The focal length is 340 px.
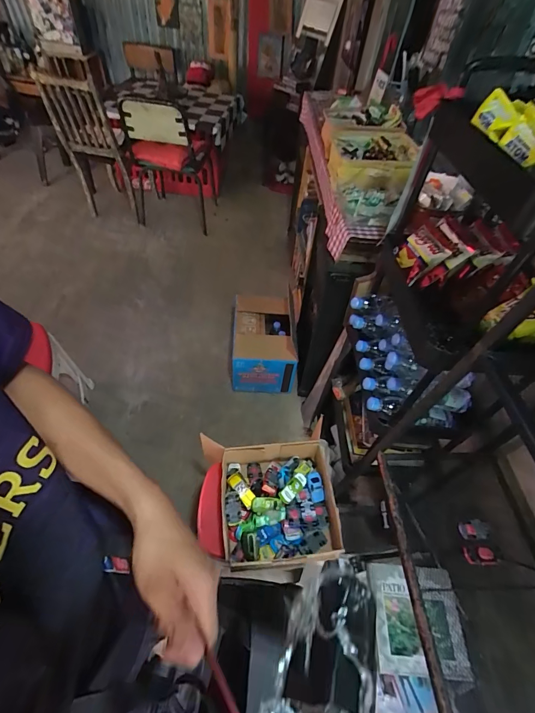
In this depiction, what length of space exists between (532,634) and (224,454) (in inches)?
30.23

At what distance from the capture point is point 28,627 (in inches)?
10.93

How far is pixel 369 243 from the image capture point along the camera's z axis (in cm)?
100.4

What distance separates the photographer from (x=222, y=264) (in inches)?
83.58

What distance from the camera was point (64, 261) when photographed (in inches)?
76.97

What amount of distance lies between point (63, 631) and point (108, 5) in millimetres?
2841

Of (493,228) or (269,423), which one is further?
(269,423)

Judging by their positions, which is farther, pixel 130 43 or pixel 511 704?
pixel 130 43

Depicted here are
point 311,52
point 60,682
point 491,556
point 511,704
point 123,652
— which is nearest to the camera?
point 60,682

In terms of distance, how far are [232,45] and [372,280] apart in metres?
1.96

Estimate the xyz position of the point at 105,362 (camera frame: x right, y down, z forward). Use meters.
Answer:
(-0.783, 0.028, 1.653)

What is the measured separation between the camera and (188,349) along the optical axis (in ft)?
5.38

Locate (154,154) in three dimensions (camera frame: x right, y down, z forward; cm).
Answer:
(-59.3, -105.5, 178.8)

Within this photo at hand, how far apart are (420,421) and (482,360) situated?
14.00 inches

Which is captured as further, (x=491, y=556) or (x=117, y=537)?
(x=491, y=556)

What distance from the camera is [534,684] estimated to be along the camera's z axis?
0.71 metres

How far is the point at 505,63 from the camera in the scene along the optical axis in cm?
61.6

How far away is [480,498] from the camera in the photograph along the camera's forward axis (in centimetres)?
90.9

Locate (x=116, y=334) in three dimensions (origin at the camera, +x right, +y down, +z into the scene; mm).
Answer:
(-765, -109, 1732)

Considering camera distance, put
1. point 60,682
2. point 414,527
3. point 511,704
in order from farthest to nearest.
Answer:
point 414,527 → point 511,704 → point 60,682

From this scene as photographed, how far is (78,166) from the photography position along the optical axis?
1.99 metres

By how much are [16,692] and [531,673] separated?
3.139ft

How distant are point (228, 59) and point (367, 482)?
2561mm
